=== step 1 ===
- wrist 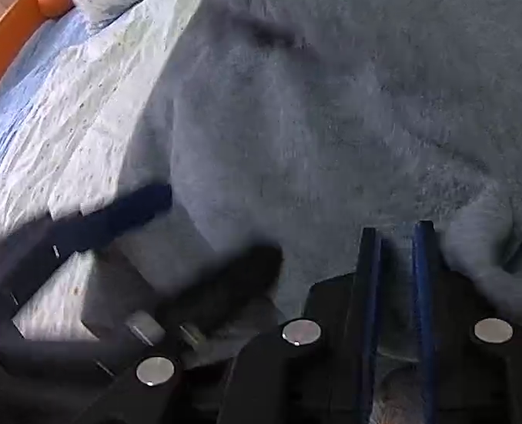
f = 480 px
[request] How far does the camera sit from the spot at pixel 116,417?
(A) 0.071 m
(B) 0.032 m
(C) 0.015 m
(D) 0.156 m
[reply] A
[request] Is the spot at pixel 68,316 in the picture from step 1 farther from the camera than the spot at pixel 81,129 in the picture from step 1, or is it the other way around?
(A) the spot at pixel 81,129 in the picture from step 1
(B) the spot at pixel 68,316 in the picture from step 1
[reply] A
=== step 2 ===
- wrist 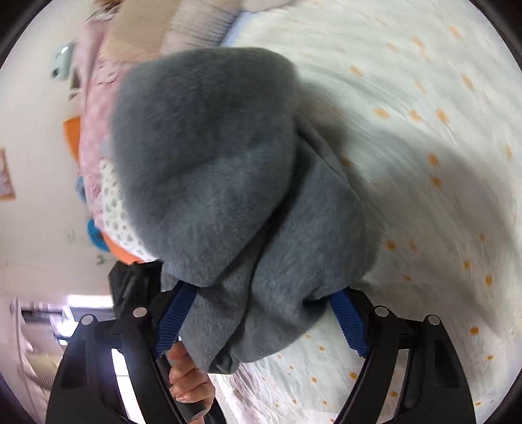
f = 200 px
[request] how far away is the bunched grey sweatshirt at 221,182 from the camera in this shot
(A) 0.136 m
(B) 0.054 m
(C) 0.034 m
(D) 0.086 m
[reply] D
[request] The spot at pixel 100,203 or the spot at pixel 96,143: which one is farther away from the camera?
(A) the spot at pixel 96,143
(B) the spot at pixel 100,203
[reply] B
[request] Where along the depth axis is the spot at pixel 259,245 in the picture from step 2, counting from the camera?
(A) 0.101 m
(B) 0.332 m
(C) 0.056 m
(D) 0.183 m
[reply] A
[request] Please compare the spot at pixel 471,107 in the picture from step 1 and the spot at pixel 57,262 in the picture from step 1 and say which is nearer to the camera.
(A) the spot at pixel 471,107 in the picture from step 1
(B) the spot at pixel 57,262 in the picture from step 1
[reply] A
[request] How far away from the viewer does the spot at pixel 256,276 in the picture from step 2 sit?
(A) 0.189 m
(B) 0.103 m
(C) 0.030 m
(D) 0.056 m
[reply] B
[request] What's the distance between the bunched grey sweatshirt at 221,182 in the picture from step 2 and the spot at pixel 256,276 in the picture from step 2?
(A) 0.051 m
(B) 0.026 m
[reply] A
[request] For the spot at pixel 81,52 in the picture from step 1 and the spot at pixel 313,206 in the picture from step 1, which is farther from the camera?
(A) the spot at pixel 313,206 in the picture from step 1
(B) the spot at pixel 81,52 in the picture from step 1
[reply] B
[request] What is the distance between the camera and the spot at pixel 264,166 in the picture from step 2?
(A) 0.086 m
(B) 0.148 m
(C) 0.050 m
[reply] A
